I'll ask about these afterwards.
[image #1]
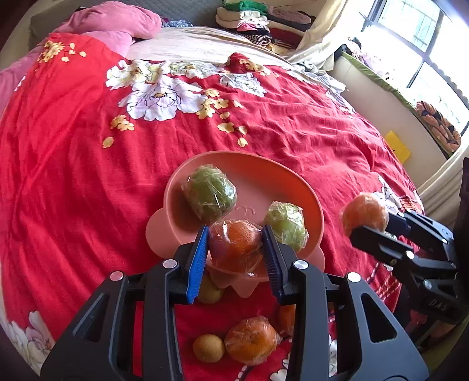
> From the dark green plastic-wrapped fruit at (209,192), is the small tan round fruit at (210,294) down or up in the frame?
down
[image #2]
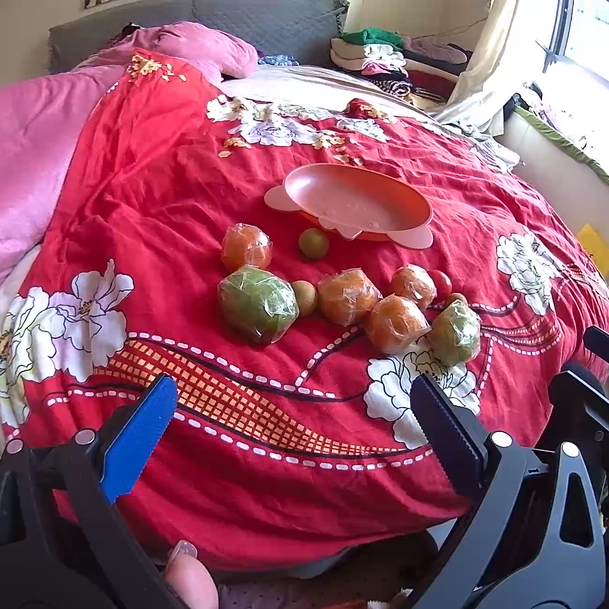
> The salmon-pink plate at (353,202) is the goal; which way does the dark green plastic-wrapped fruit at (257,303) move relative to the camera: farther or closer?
farther
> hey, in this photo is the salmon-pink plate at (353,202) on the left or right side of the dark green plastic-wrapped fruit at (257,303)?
right
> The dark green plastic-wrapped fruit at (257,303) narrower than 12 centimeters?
yes
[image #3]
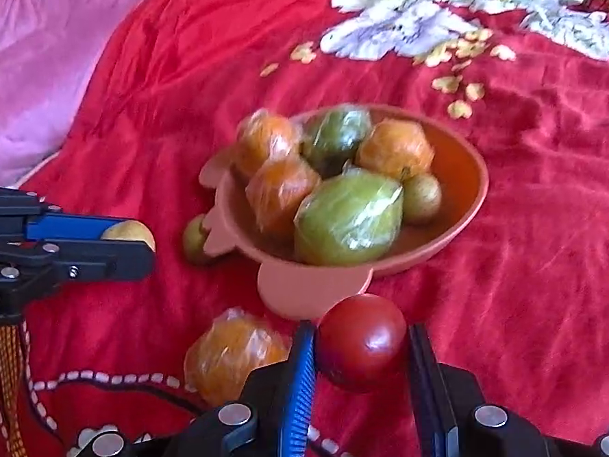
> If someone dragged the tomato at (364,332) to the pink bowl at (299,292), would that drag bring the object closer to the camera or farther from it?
farther
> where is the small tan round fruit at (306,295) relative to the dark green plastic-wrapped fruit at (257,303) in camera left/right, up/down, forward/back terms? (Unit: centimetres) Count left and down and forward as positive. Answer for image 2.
[-3.1, -0.6, +3.2]
